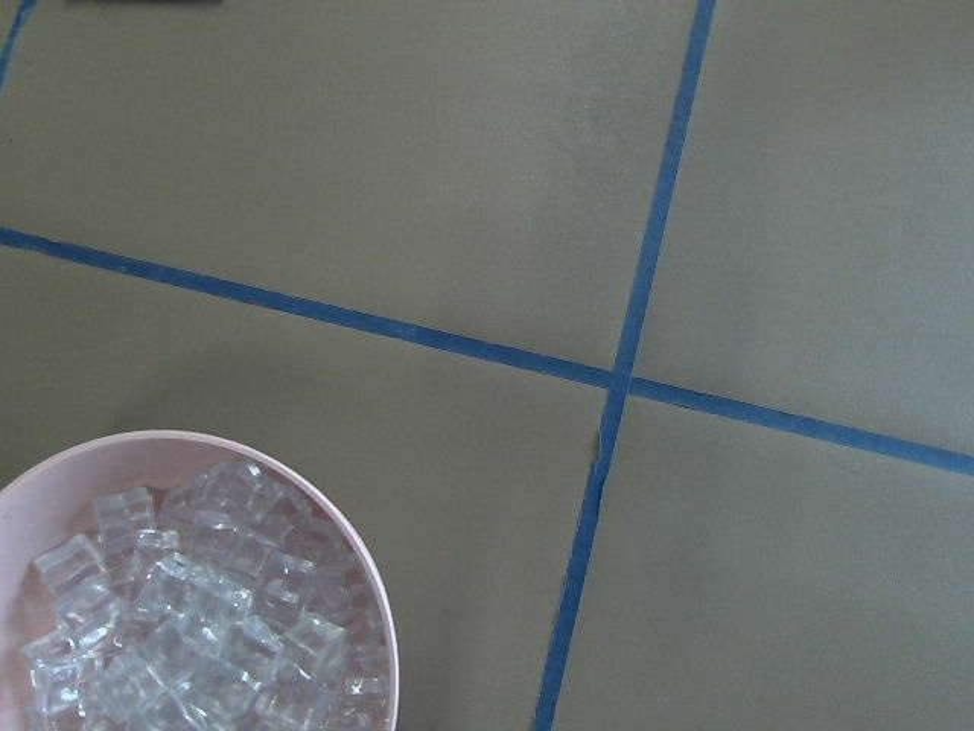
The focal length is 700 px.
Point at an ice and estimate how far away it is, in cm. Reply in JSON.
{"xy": [72, 562], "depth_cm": 33.6}
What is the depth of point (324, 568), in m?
0.33
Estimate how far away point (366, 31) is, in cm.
42.1
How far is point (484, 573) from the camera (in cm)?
37.4
